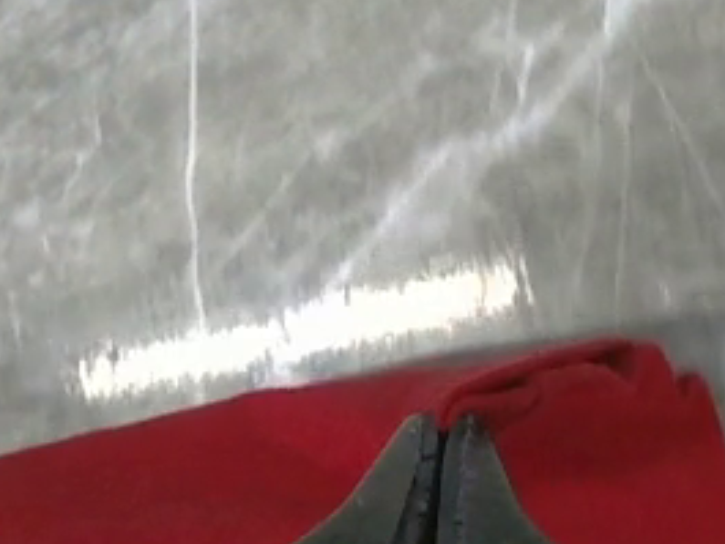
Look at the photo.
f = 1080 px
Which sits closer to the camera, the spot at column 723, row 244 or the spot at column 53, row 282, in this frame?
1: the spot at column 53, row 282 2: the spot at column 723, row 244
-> 2
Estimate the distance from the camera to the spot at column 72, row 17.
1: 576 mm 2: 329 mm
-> 2
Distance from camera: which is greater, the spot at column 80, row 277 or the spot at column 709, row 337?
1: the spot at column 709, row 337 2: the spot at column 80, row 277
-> 2
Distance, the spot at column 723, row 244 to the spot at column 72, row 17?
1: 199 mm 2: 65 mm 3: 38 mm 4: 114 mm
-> 1
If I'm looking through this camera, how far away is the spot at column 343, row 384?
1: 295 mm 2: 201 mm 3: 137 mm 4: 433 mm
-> 1
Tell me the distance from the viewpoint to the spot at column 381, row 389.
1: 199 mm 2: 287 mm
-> 2
